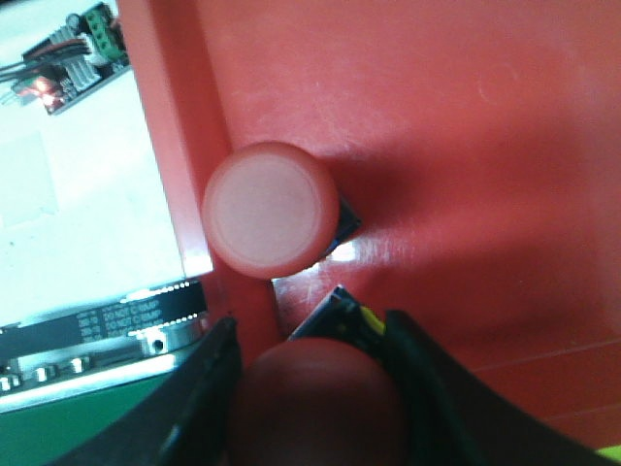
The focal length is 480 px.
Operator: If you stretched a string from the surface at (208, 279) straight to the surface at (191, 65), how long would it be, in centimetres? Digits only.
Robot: 9.2
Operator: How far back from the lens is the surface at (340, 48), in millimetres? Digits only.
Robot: 205
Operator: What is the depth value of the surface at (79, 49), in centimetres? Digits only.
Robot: 22.1
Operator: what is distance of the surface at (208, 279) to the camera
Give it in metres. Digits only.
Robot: 0.179
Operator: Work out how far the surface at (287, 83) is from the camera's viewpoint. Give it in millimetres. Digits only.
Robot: 208
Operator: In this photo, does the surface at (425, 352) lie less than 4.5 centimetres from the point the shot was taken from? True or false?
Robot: false
